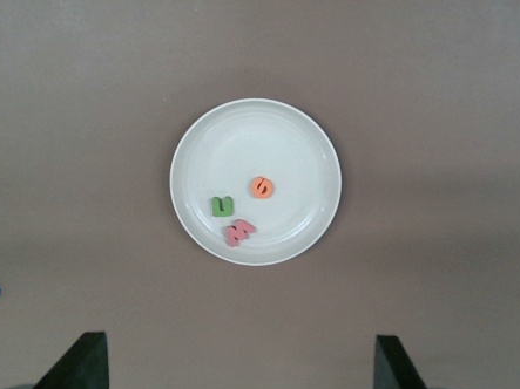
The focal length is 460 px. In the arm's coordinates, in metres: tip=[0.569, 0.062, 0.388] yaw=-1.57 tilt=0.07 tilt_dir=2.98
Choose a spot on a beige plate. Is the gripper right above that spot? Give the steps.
Beige plate: at (285, 137)
Going straight down, the gripper lands at: (266, 172)
Gap right in the picture: about 0.023 m
Gap up in the picture: about 0.041 m
Picture right, in the arm's axes = (cos(yaw), sin(yaw)) = (cos(-1.57), sin(-1.57)) = (0.001, -1.000)
Picture up, in the arm's axes = (-sin(yaw), cos(yaw)) = (1.000, 0.001)
Move = gap right * picture right + gap up * picture up = 0.023 * (0.001, -1.000) + 0.041 * (1.000, 0.001) = (0.041, -0.023) m
New position = tip + move = (0.569, 0.062) + (0.041, -0.023) = (0.610, 0.039) m
Distance to move = sqrt(0.041^2 + (-0.023)^2) = 0.047 m
Lined up (within 0.02 m)? 0.047 >= 0.02, so no
